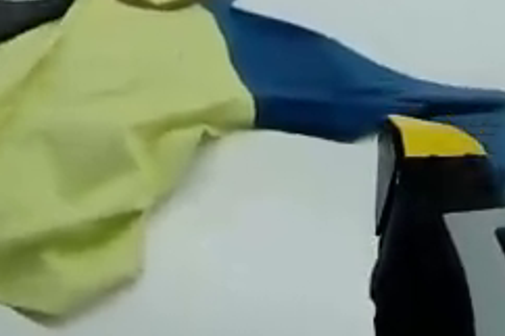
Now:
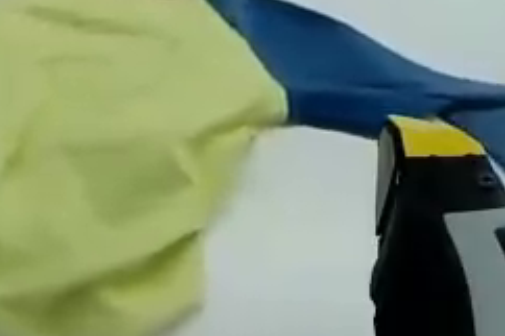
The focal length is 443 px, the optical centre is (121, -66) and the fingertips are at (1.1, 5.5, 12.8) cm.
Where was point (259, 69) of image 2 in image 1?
[234, 78]
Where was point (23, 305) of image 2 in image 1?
out of view
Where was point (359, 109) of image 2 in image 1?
[330, 114]
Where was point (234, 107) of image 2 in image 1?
[199, 106]
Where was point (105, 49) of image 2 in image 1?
[102, 54]
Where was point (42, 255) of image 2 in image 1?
[3, 220]
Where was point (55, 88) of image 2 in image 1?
[48, 85]
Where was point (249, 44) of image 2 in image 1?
[229, 55]
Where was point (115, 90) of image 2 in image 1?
[100, 90]
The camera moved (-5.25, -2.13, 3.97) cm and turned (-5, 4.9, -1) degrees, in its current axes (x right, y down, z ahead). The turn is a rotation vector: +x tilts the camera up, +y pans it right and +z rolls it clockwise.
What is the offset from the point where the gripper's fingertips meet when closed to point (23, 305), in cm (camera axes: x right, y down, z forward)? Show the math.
Same point in image 1: out of view, so can't triangulate
Depth ≈ 16.3 cm
Right of the camera ≈ -5.0 cm
Down from the camera ≈ 19.1 cm
Offset = (right, down, depth) − fingertips = (-5.0, 19.1, 16.3) − (1.1, 5.5, 12.8) = (-6.1, 13.6, 3.5) cm
Would closing now pinch that exact spot? no
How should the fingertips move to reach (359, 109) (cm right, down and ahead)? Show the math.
Same point in image 1: (330, 114)
Lens distortion: too large to triangulate
Depth ≈ 28.5 cm
Right of the camera ≈ 18.4 cm
Down from the camera ≈ 13.5 cm
Offset = (right, down, depth) − fingertips = (18.4, 13.5, 28.5) − (1.1, 5.5, 12.8) = (17.3, 8.0, 15.7) cm
Would closing now pinch that exact spot? no
